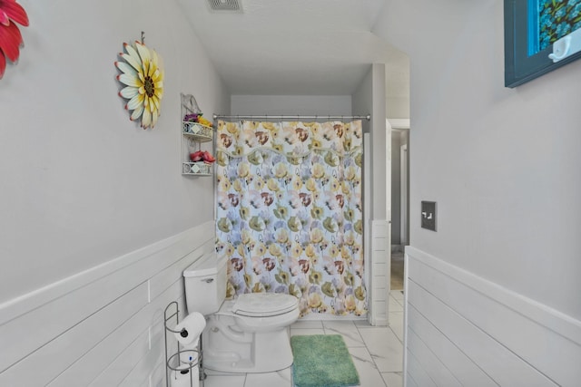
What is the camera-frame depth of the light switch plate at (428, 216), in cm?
138.7
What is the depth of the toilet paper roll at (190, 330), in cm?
164.4
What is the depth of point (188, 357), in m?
1.752
